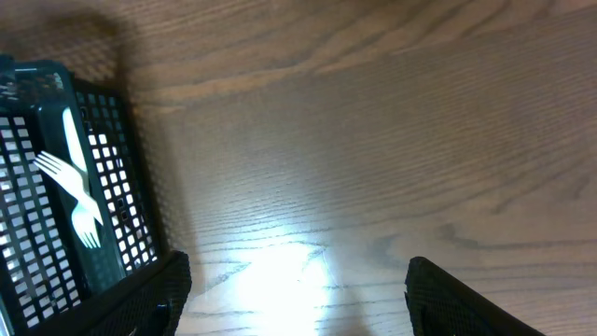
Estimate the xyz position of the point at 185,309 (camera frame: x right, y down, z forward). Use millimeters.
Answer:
(-131, 169, 356)

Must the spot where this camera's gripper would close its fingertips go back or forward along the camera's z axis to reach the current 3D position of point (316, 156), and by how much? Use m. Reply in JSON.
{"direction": "forward", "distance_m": 0.220}

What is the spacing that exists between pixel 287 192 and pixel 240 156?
0.063 meters

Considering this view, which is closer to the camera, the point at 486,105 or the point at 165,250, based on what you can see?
the point at 486,105

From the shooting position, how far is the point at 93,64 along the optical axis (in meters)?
0.319

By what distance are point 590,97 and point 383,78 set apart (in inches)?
7.60

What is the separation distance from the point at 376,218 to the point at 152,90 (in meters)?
0.272

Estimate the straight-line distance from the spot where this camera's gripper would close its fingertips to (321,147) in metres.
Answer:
0.226

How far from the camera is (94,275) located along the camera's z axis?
1.151ft

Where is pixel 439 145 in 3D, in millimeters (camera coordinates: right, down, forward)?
(145, -22, 303)

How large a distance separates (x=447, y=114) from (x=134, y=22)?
329mm

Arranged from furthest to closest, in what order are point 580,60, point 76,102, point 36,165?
point 36,165 → point 580,60 → point 76,102

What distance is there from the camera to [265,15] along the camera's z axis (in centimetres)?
29.7

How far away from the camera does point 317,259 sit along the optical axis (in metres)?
0.333

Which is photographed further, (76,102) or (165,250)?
(165,250)

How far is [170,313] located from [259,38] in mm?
274

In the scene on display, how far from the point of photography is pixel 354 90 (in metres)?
0.301

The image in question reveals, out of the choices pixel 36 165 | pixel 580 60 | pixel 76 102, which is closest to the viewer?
pixel 76 102

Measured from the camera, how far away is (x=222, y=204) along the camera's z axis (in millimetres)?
332

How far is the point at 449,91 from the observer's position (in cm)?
29.4

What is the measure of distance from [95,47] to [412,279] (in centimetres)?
36.9

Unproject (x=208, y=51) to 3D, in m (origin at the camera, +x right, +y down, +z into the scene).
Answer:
(-0.089, -0.117, 0.307)

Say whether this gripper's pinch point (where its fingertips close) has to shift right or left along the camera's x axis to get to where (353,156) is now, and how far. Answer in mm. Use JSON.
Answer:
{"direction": "right", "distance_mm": 59}

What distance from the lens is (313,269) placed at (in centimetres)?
33.5

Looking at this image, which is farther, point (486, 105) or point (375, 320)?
point (375, 320)

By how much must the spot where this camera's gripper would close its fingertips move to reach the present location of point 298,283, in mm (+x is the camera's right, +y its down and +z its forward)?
(4, 96, 244)

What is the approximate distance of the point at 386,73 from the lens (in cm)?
29.6
